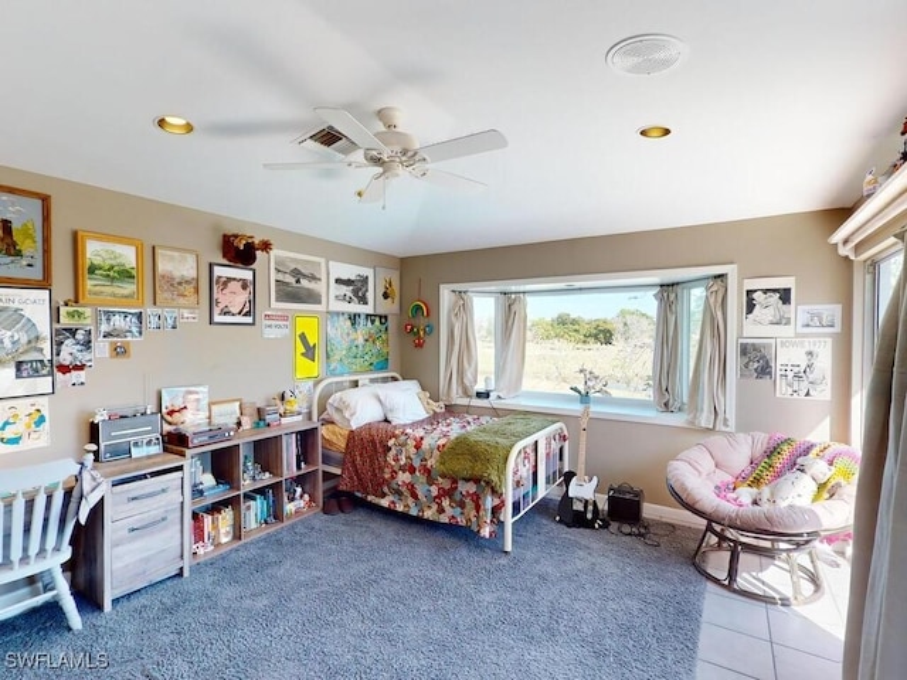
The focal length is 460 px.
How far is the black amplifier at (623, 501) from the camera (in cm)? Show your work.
Opposite edges: (625, 482), (625, 524)
True span ≈ 31.0 cm
Span in pixels = 524 - 482 = 42 px
Depth = focal length * true span / span in pixels = 460 * 31.0 / 42 = 339.5 cm
